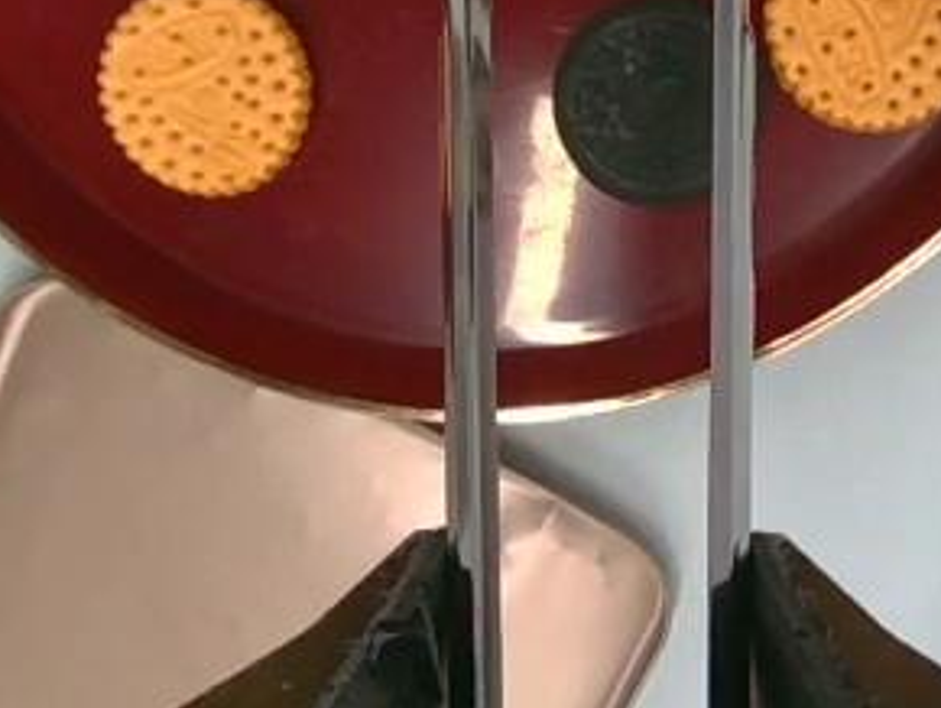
Q: If you're looking at the orange cookie at (877, 50) in the image and want to look at the black cookie at (634, 73) next, which way do you shift your gaze, left or right?
A: Left
Q: Suppose someone rolled the orange cookie at (877, 50) directly at the black cookie at (634, 73). Would it head toward the right or left of the photo?
A: Left
